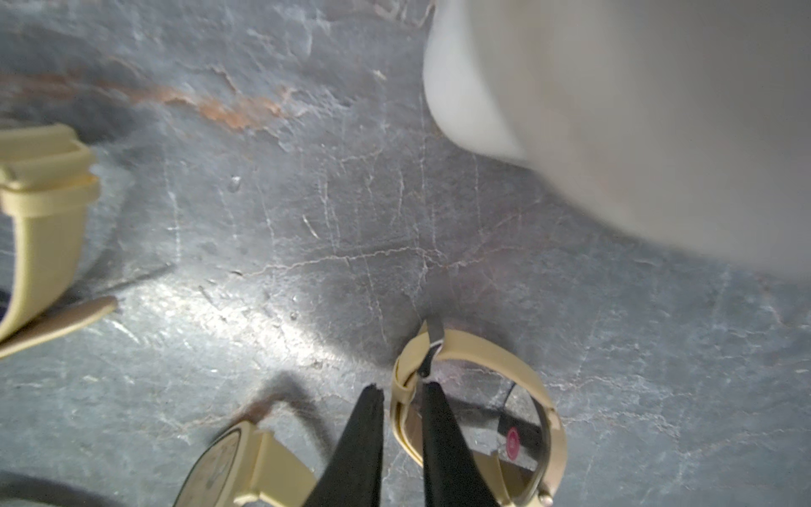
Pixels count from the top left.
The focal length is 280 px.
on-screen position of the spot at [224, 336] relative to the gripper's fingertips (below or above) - above
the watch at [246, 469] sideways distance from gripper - 4.9cm left
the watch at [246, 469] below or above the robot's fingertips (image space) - below
